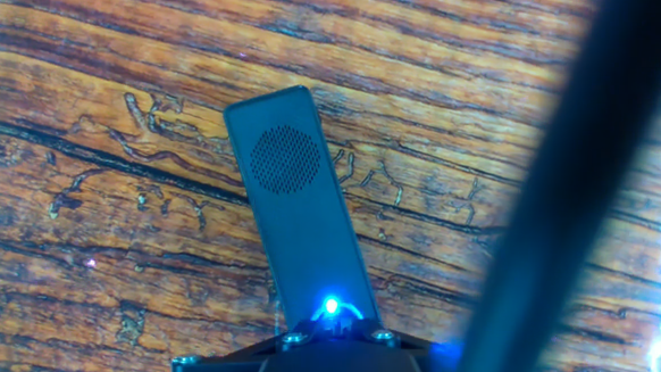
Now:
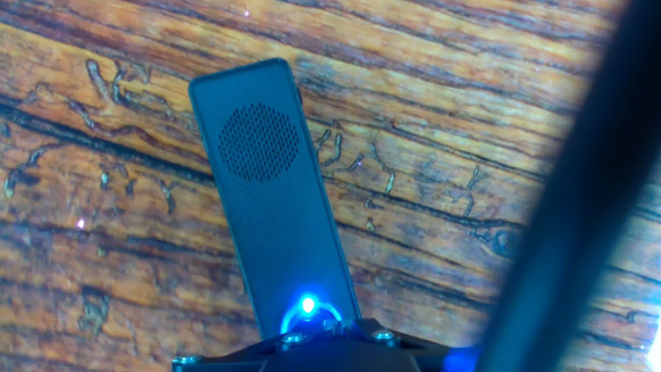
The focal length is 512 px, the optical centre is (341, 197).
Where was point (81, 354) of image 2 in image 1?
[118, 366]
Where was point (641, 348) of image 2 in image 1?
[633, 342]
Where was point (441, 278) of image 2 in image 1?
[448, 282]
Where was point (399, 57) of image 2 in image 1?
[402, 84]
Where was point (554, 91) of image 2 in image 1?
[540, 110]
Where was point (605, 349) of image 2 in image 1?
[601, 345]
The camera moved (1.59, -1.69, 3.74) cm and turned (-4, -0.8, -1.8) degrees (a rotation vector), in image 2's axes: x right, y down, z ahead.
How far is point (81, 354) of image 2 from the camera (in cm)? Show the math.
In image 1: (118, 366)
Lens distortion: small
With the camera's turn undone = (118, 366) rotated by (4, 0.8, 1.8) degrees = (126, 320)
Parallax in x = 126 − 81 = 45 px
Pixels from centre = 126 − 341 = -215 px
Depth = (focal length × move right − pixels from centre × move ahead) ÷ parallax = (512 × 1.59 − (-215) × 3.74) ÷ 45 = (814.08 − (-804.1)) ÷ 45 = 1618.18 ÷ 45 = 36.0 cm
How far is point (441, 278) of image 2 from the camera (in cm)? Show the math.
In image 1: (448, 282)
Lens distortion: small
With the camera's turn undone = (448, 282) rotated by (4, 0.8, 1.8) degrees = (452, 249)
Parallax in y = 249 − 278 = -29 px
Pixels from centre = 249 − 197 = 52 px
Depth = (focal length × move down − pixels from centre × move ahead) ÷ parallax = (512 × (-1.69) − 52 × 3.74) ÷ (-29) = (-865.28 − 194.48) ÷ (-29) = -1059.76 ÷ (-29) = 36.5 cm
